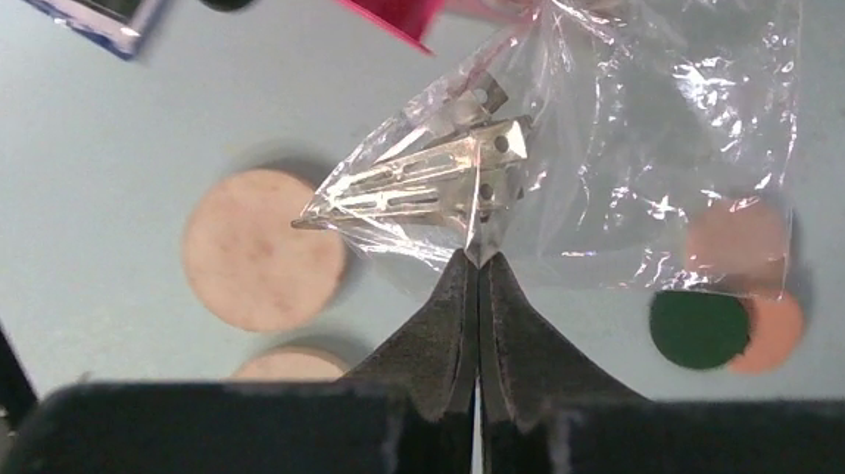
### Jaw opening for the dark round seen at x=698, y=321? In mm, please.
About 50 mm across.

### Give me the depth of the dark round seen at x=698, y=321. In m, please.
Somewhere near 0.337 m.

